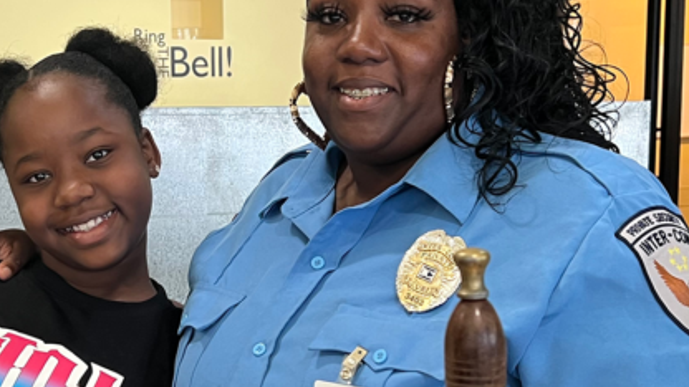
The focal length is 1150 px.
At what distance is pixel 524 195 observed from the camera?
107 cm

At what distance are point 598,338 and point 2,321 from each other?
705 mm

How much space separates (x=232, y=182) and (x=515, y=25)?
1789 millimetres

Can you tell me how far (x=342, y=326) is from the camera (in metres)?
1.08

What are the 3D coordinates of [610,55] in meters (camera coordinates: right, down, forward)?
(1.65, -0.86, 7.50)

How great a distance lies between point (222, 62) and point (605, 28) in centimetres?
326

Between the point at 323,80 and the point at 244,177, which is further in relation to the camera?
the point at 244,177

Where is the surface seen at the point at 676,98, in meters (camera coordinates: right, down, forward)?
(1.73, -0.49, 6.31)

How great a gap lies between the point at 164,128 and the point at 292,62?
221 cm

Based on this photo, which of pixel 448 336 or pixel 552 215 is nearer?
pixel 448 336

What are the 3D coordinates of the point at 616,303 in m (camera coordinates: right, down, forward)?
(0.22, 0.09, 0.99)

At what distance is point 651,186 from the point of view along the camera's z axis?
1081mm

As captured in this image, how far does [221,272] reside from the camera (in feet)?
4.23

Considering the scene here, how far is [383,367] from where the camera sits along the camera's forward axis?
103cm

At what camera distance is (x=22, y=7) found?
14.7ft

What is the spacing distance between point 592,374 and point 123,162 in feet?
2.16

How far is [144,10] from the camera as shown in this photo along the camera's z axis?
4726 millimetres

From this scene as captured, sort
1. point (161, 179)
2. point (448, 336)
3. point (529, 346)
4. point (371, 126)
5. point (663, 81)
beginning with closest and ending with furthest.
point (448, 336), point (529, 346), point (371, 126), point (161, 179), point (663, 81)

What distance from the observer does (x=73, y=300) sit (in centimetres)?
137

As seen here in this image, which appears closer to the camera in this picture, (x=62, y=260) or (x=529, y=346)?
(x=529, y=346)

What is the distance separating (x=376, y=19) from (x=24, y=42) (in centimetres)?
362

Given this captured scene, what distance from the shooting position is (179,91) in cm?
474

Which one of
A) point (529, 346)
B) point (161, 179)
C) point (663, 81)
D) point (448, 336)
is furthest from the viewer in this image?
point (663, 81)
